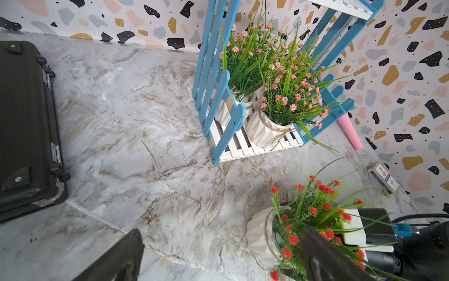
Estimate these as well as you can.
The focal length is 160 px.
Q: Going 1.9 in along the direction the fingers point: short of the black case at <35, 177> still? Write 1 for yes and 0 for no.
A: 1
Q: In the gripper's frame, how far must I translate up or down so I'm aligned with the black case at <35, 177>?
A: 1.5 in down
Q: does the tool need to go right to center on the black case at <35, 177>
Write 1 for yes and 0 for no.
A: 0
